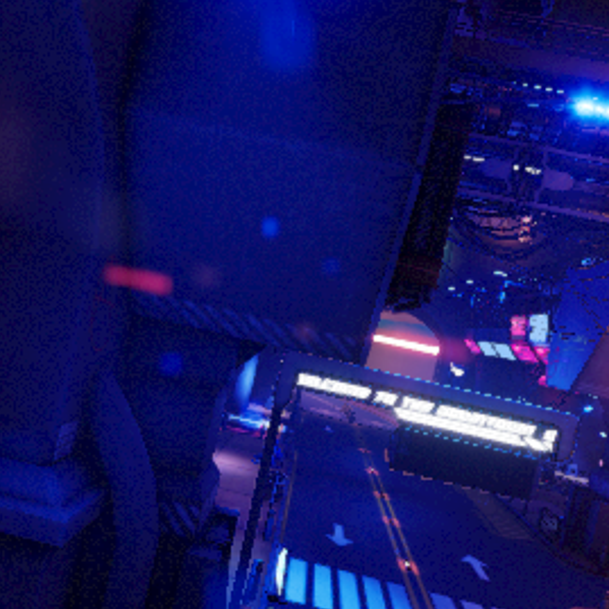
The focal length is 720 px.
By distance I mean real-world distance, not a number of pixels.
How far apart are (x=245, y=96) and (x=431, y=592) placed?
19286 millimetres

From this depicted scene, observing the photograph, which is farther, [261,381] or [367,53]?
[261,381]

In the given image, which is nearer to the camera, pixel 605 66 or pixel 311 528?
pixel 605 66

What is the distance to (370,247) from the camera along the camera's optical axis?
13.0m

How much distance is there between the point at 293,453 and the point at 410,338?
3811 centimetres

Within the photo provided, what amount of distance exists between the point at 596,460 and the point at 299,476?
119 ft

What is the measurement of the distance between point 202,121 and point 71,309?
152 inches

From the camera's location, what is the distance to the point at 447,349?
66.0 m

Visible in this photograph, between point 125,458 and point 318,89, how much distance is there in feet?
24.7

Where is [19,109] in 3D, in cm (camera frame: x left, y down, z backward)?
(451, -306, -1114)

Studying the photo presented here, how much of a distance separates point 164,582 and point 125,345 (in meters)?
5.00

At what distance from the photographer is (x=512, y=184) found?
28.7 m

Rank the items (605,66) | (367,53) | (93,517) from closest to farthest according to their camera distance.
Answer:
(367,53) → (93,517) → (605,66)

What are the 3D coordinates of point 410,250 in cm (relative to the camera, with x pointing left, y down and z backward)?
(-204, -107, -1441)

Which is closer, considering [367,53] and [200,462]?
[367,53]

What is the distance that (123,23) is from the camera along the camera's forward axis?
1106 centimetres

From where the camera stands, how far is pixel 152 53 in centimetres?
1192

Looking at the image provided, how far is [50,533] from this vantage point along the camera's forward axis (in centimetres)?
1128

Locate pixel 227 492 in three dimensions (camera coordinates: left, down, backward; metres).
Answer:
(3.40, 8.08, -30.94)

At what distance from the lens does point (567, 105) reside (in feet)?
90.4

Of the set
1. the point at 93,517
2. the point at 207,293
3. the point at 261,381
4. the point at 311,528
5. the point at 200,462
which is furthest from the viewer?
the point at 261,381

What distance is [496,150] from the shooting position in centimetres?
2875

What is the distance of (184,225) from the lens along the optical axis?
43.8 ft
